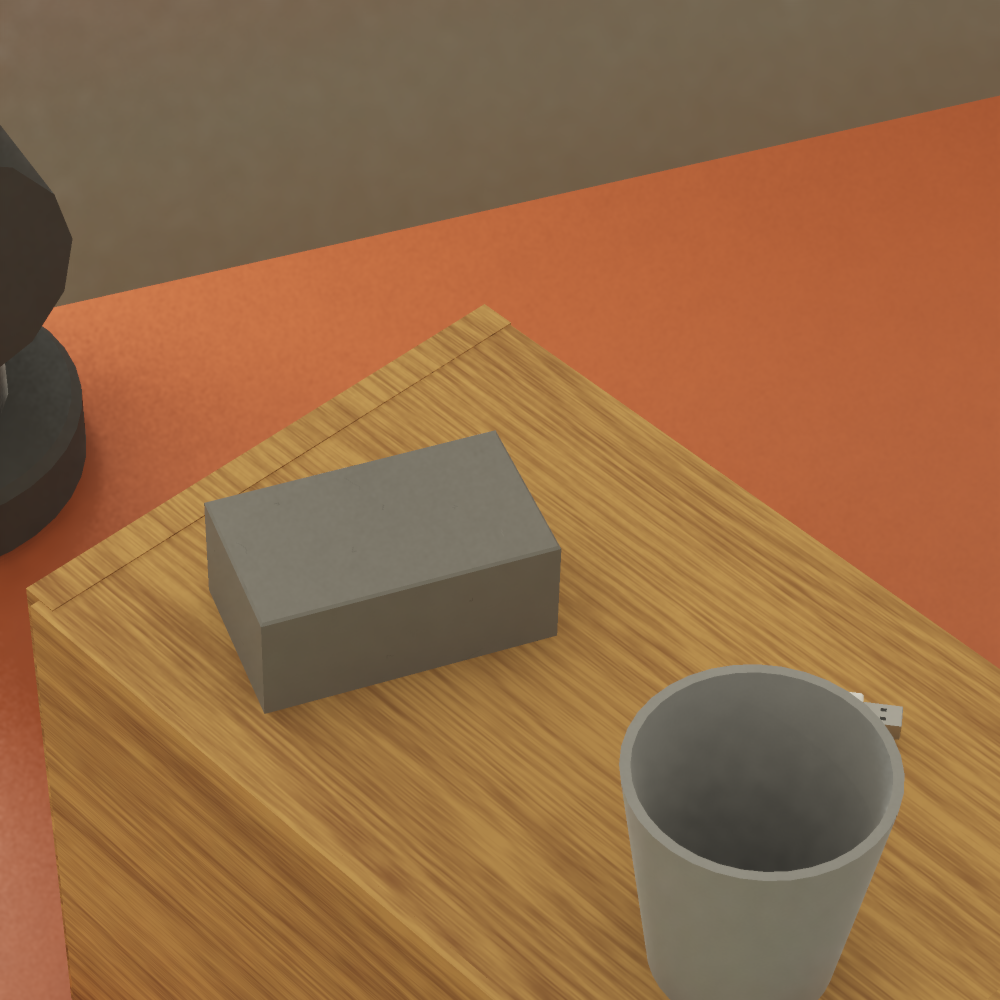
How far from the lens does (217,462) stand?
1.383 meters

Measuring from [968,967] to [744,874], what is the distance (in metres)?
0.110

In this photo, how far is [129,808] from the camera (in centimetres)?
105.7

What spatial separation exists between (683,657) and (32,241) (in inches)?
13.99

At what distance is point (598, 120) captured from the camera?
1.669 m

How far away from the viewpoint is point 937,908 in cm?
96.1

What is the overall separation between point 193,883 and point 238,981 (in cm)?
3.7

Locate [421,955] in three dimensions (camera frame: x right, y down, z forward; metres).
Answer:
(-0.022, 0.129, 0.954)

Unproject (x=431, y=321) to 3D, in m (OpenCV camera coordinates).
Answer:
(-0.029, -0.077, 1.448)

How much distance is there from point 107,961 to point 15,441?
27.8 cm

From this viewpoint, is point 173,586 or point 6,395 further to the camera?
point 6,395

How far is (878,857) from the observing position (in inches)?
35.10

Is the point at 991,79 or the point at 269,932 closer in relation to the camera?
the point at 269,932

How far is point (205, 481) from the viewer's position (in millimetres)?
1077

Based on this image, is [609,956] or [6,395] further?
[6,395]

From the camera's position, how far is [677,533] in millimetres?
1066

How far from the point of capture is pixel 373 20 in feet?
5.169

